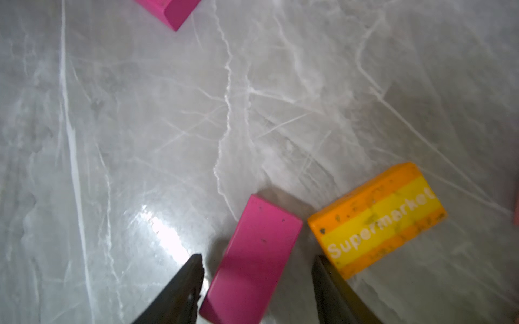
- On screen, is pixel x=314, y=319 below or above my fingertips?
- Below
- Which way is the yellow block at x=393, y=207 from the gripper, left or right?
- Right
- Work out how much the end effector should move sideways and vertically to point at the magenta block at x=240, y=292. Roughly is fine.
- Left by 9 mm and down by 3 mm
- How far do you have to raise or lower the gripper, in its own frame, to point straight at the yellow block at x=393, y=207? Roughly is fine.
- Up by 30 mm
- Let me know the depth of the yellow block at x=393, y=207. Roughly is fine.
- Approx. 88 mm
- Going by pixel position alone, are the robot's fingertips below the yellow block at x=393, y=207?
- Yes
